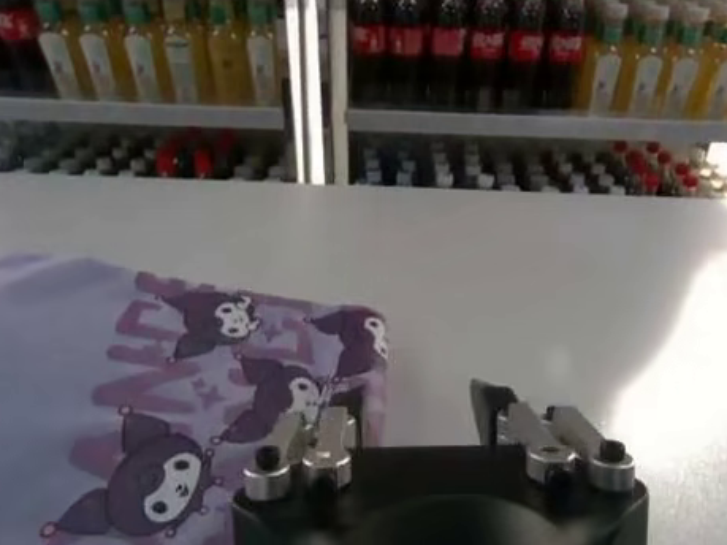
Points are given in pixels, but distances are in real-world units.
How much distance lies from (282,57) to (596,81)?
1.834ft

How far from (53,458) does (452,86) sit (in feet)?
2.94

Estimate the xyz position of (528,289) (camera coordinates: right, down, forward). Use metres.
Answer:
(0.116, 0.012, 0.359)

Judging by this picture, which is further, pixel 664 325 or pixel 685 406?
pixel 664 325

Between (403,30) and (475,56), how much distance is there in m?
0.14

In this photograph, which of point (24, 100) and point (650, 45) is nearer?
point (650, 45)

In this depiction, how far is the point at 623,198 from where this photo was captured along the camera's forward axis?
482mm

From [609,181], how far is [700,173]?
260 millimetres

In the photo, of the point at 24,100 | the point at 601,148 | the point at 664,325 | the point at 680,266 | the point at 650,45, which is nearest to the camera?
the point at 664,325

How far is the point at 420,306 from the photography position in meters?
0.34

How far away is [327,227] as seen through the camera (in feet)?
1.43

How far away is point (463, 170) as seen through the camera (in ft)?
3.71

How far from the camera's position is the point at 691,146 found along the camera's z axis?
120.8 centimetres

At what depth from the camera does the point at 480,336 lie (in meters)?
0.32

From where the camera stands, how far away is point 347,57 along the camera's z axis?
954mm

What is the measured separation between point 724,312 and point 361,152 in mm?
971

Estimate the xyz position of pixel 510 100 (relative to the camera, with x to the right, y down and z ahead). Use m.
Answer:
(0.278, -0.322, 0.972)

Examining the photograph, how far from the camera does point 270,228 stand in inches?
17.00

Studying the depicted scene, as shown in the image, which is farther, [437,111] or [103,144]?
[103,144]

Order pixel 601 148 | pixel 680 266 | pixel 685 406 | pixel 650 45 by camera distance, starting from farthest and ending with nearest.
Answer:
1. pixel 601 148
2. pixel 650 45
3. pixel 680 266
4. pixel 685 406

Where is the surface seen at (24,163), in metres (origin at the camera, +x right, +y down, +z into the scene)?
(-0.704, -0.225, 1.164)

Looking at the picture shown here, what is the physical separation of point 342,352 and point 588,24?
91.4cm

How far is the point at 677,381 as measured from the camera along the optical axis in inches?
11.06
